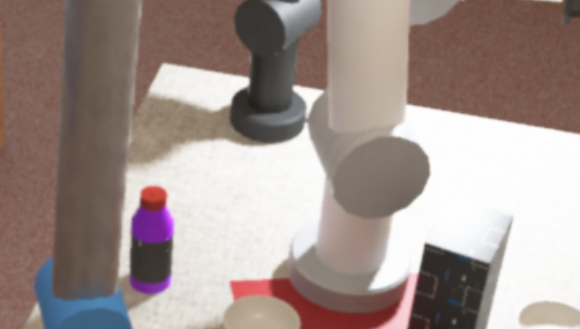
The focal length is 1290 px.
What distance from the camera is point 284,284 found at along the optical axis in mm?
1483

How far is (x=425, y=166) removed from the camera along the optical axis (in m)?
1.362

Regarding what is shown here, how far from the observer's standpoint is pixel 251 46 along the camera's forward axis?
5.419 feet

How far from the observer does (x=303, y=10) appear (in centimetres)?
164.0

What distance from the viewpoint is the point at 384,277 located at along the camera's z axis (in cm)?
145.6

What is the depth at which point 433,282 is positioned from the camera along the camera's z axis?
132.5cm
